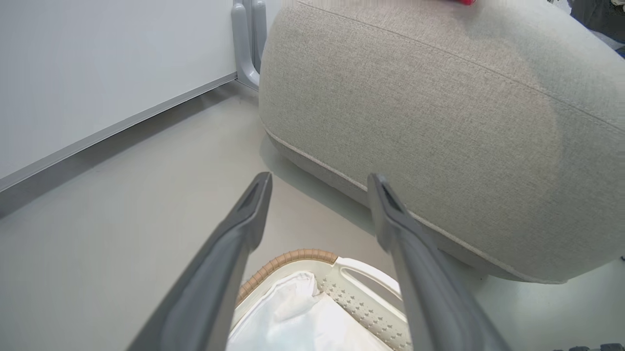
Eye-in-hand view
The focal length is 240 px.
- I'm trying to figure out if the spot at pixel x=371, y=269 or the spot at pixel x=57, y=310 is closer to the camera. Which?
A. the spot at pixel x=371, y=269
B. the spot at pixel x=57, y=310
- A. the spot at pixel x=371, y=269
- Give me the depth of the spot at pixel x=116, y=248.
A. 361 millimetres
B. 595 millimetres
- A. 361 millimetres
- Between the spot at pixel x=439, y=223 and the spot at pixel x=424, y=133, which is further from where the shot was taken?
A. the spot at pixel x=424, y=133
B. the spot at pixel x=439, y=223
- B. the spot at pixel x=439, y=223
